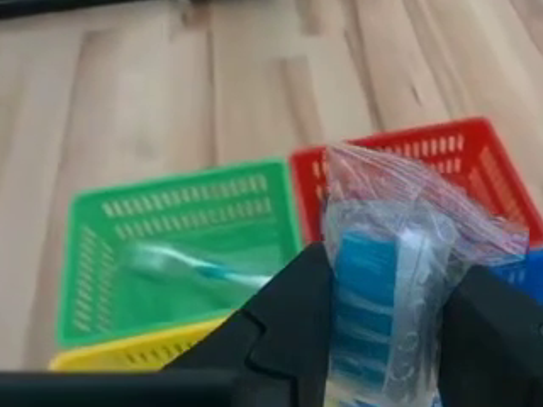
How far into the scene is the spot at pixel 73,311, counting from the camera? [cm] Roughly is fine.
36 cm.
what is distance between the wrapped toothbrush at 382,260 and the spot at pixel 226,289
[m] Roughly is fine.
0.32 m.
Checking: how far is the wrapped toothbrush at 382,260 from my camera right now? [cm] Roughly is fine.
9 cm.
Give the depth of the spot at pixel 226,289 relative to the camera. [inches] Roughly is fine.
16 in.
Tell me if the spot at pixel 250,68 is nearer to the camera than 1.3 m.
Yes.
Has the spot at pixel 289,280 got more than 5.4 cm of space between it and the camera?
Yes.
